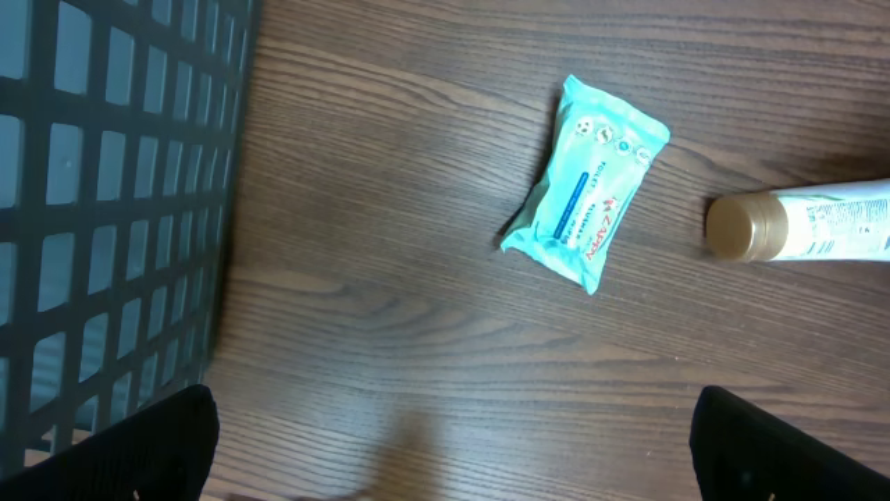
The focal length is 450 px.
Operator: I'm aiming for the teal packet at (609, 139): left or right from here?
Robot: right
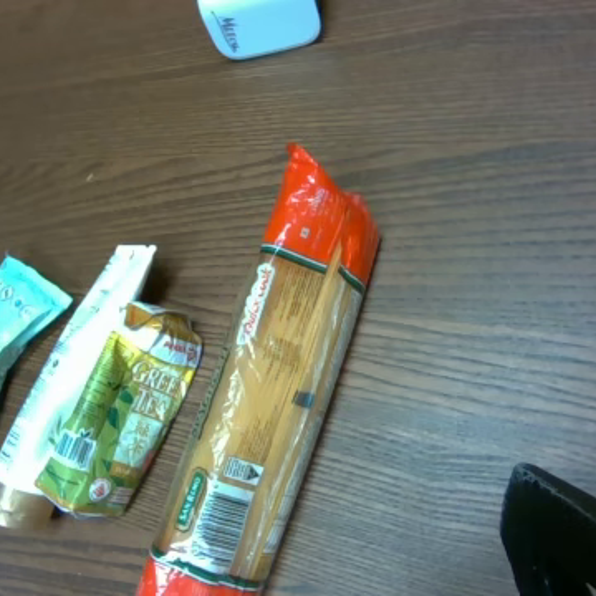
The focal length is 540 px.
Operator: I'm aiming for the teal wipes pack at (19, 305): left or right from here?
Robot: left
